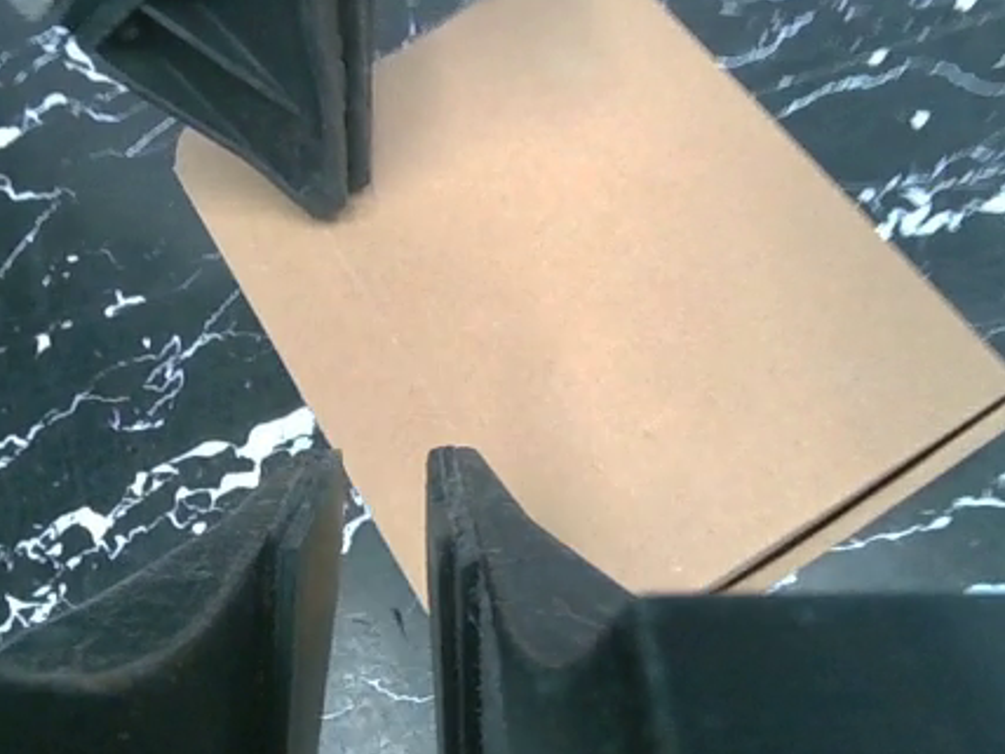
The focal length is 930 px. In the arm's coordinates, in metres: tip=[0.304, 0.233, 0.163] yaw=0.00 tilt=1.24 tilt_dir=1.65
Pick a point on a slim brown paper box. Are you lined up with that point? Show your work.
Slim brown paper box: pixel (597, 278)
Going straight down, the gripper lands at: (496, 580)
Gap right in the picture ≈ 0.037 m
Gap up in the picture ≈ 0.081 m
Picture right, in the arm's axes = (cos(yaw), sin(yaw)) = (cos(0.00), sin(0.00)) = (1.000, 0.000)
Picture up, in the arm's axes = (-sin(yaw), cos(yaw)) = (0.000, 1.000)
Move = gap right × picture right + gap up × picture up = 0.037 × (1.000, 0.000) + 0.081 × (0.000, 1.000) = (0.037, 0.081) m
Goal = tip + move = (0.304, 0.233) + (0.037, 0.081) = (0.341, 0.314) m
Length of the move = √(0.037² + 0.081²) = 0.089 m
Lined up (within 0.02 m)? 0.089 ≥ 0.02, so no
